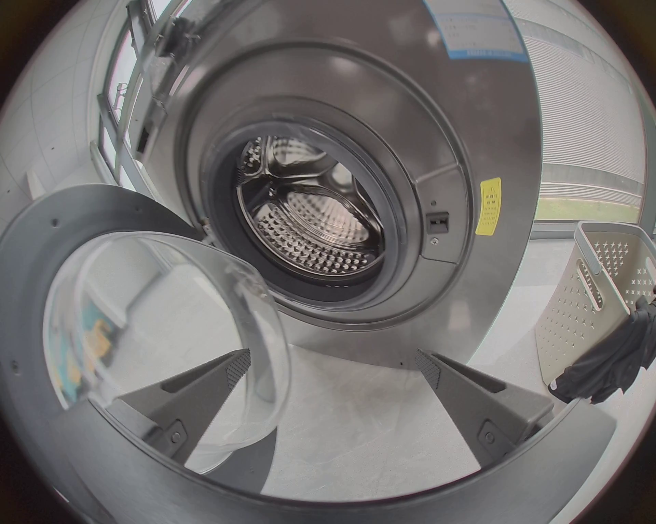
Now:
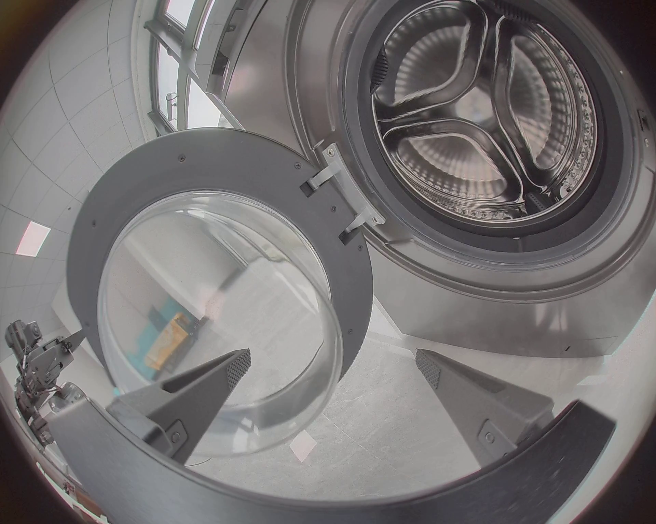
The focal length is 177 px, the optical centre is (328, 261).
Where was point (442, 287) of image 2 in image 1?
[291, 314]
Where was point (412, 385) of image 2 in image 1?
[293, 383]
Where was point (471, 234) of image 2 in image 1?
[299, 285]
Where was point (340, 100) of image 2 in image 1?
[207, 205]
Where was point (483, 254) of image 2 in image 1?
[303, 299]
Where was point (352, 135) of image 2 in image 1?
[216, 225]
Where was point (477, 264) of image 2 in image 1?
[302, 304]
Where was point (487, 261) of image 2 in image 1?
[306, 303]
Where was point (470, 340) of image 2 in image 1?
[331, 350]
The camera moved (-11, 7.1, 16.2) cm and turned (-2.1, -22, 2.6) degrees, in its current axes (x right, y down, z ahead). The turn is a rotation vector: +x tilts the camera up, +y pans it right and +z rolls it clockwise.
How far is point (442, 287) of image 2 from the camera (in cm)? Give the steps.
In image 1: (291, 314)
Lens distortion: too large to triangulate
Depth by eye ≈ 26.3 cm
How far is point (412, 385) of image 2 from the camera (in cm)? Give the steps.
In image 1: (293, 383)
Lens distortion: too large to triangulate
Depth by eye ≈ 37.8 cm
